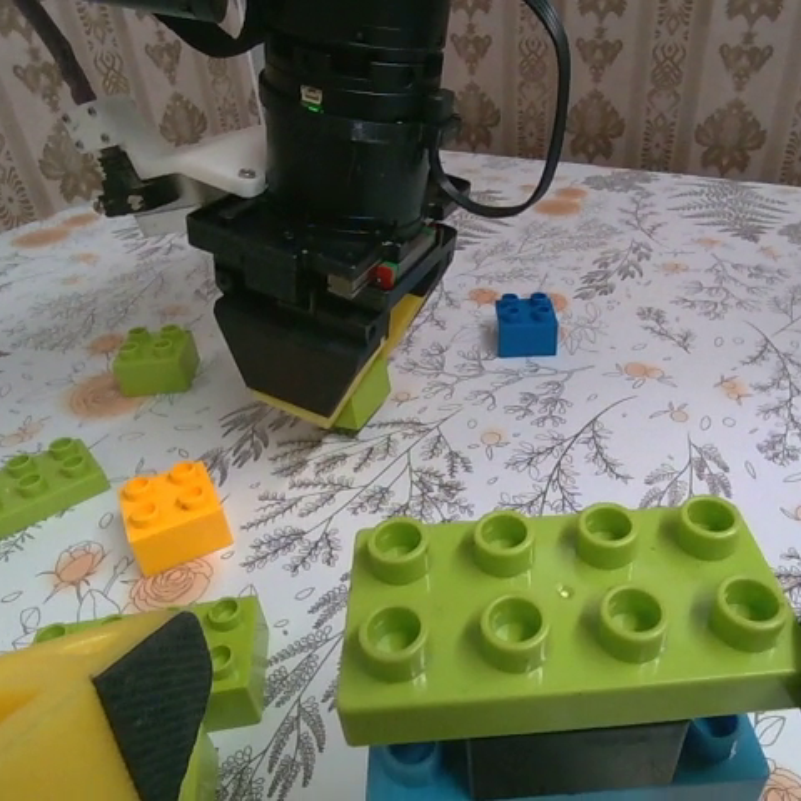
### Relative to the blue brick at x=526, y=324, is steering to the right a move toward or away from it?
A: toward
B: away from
A

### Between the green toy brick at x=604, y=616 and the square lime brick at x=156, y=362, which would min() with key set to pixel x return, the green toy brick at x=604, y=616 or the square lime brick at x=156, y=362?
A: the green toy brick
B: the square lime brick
B

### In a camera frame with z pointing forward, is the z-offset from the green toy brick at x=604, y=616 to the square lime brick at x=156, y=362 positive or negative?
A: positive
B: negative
A

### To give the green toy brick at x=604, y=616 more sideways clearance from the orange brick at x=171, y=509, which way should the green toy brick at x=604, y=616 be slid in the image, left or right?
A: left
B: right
B

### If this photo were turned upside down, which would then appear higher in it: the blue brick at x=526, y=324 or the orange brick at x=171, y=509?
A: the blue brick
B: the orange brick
B

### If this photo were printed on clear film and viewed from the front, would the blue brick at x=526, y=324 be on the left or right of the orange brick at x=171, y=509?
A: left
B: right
B

